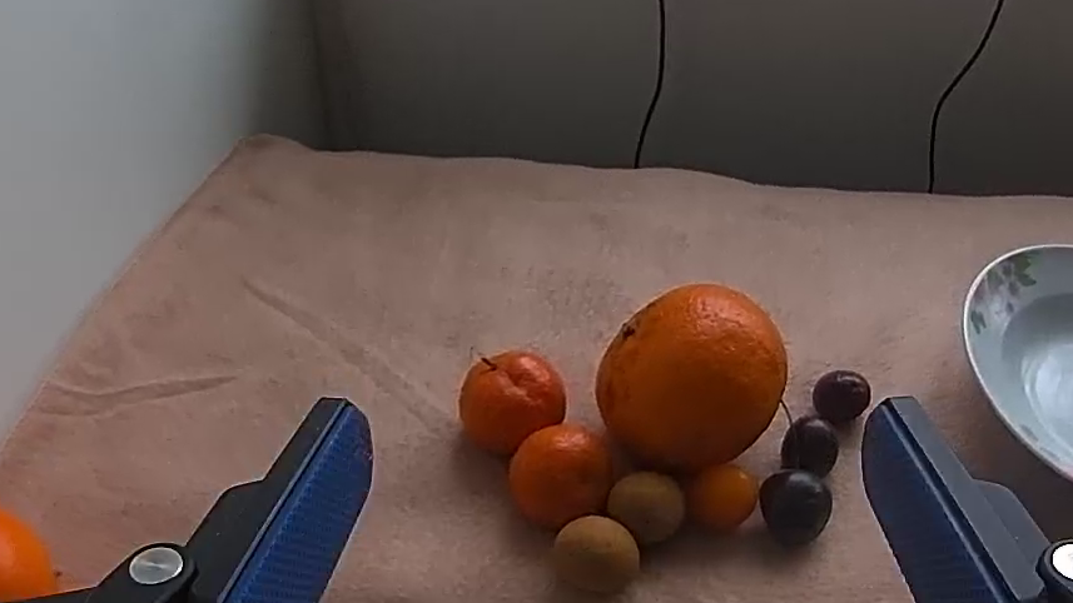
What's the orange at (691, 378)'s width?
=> I'd say 70 millimetres.
